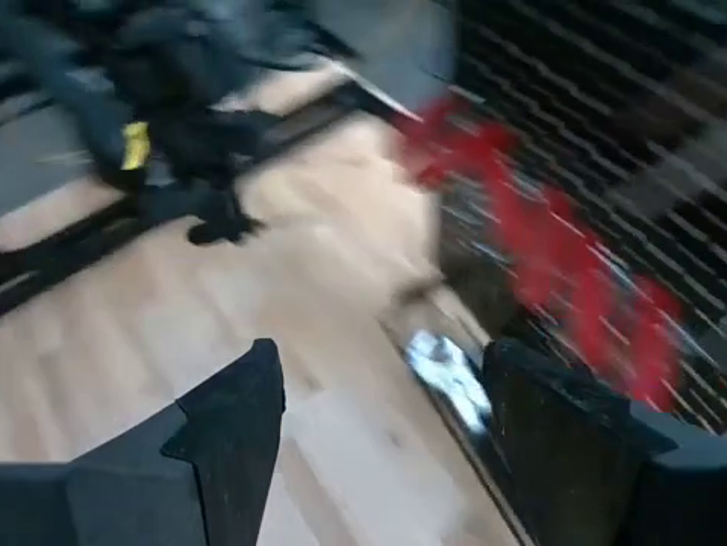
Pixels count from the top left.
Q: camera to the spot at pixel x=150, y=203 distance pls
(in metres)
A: 0.677
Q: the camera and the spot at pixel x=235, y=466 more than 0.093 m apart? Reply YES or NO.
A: NO
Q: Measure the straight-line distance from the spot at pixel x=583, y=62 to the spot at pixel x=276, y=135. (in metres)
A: 0.573
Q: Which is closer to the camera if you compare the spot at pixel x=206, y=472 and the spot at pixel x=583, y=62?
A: spot at pixel x=206, y=472
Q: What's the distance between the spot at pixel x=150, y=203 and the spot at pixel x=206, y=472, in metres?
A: 0.689
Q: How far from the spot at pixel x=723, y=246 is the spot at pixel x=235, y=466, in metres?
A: 0.245
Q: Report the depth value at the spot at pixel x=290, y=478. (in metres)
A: 0.466
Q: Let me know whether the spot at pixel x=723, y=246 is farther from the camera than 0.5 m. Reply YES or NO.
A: NO
